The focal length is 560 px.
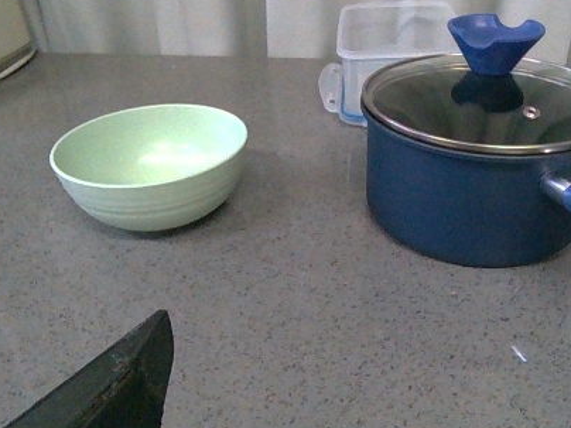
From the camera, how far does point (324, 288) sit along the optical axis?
342mm

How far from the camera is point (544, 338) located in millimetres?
294

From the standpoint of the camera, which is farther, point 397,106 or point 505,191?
point 397,106

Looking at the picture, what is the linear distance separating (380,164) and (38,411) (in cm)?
30.6

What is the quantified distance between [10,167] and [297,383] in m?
0.353

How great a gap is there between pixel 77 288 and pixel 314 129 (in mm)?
274

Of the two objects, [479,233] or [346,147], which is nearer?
[479,233]

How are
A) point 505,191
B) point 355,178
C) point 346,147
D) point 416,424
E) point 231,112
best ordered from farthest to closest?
1. point 231,112
2. point 346,147
3. point 355,178
4. point 505,191
5. point 416,424

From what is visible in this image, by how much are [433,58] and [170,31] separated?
0.444 meters

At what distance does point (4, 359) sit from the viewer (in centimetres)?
31.4

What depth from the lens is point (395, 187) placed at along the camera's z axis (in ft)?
1.159

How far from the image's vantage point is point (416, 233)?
0.356 metres

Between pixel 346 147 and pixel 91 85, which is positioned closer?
pixel 346 147

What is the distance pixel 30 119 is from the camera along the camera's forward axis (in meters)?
0.602

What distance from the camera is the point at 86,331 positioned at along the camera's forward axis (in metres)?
0.327

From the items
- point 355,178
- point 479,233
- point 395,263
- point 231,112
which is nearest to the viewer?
point 479,233

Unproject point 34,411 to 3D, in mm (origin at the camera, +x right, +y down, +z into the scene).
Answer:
(-33, 26, 78)

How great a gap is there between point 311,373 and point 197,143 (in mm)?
240

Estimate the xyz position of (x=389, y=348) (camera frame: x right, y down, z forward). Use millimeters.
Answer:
(56, 72, 297)

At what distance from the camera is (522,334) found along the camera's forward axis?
0.976 feet

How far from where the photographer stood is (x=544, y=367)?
276 millimetres

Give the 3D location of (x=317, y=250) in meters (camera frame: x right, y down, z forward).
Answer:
(0.022, 0.024, 0.376)

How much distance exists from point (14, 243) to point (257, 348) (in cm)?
20.5
